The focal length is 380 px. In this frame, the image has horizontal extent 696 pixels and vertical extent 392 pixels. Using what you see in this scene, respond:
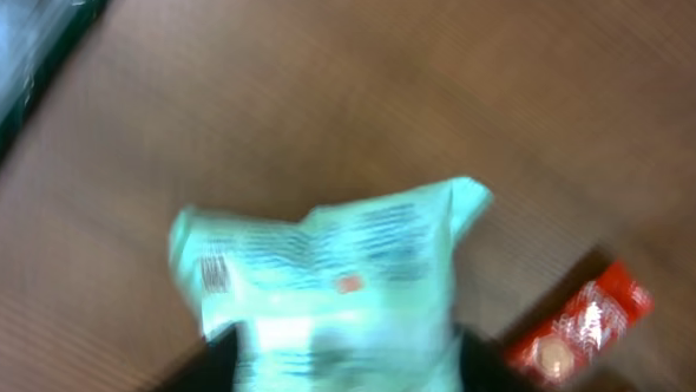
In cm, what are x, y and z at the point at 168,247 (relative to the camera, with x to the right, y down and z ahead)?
(-8.1, 2.3, 17.1)

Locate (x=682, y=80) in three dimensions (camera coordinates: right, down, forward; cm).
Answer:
(14.4, -4.9, 16.3)

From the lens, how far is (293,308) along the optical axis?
0.144m

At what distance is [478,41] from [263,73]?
0.090m

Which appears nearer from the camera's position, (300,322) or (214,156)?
(300,322)

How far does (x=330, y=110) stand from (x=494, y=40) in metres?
0.074

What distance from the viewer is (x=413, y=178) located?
16.7 centimetres

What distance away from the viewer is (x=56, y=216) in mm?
167

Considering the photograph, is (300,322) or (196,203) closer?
(300,322)

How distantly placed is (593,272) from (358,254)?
4.56 inches

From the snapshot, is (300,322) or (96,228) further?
(96,228)

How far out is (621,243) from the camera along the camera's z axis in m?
0.176

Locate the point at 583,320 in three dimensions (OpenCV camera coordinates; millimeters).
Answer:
(107, 57, 172)

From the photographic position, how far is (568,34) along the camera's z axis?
158mm

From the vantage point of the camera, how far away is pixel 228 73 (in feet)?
0.518

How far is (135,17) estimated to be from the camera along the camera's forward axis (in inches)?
6.03

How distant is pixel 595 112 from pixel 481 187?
5.8cm

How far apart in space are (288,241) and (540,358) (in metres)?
0.128

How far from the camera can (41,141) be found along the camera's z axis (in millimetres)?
161

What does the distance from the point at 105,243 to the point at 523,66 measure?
198mm

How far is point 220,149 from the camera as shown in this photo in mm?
163
